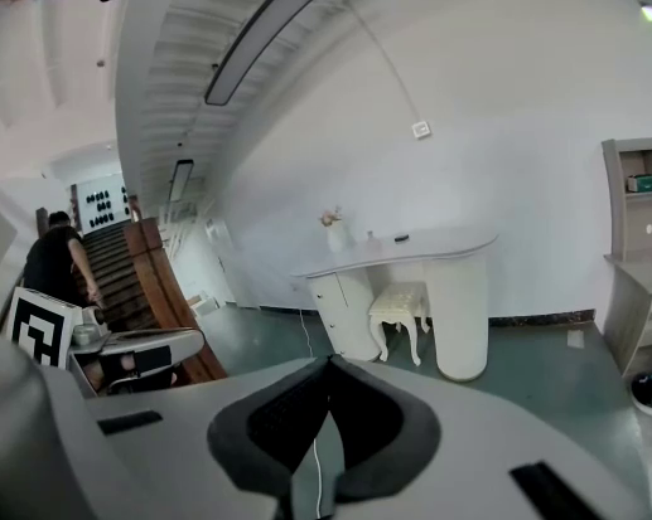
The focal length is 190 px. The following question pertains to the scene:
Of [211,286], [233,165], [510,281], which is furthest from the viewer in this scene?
[211,286]

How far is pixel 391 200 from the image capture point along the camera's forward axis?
1181 millimetres

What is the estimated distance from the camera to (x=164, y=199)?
2.658 metres

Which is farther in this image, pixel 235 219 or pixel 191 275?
pixel 191 275

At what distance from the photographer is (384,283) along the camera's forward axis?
1387mm

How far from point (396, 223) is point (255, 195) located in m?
1.649

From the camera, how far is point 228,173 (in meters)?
2.325

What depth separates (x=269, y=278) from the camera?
98.67 inches

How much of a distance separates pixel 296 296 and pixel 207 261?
327.3 cm

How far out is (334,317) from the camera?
1.129 meters

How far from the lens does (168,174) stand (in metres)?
2.224

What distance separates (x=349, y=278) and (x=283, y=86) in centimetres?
177.4

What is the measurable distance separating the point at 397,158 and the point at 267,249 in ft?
5.812

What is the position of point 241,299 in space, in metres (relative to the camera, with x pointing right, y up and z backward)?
(-1.644, -0.758, -3.501)

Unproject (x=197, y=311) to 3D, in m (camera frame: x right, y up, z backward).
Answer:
(-3.601, -1.438, -4.678)

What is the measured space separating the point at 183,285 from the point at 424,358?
278.36 inches

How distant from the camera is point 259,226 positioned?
223.8 cm

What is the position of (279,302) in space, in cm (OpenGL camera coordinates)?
(-64.6, -59.2, -255.9)

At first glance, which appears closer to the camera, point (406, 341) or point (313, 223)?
point (406, 341)

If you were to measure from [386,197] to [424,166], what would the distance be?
30.9 centimetres

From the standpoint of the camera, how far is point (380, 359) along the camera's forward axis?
117.3 cm

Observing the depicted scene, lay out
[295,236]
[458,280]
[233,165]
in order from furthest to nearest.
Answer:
[233,165], [295,236], [458,280]
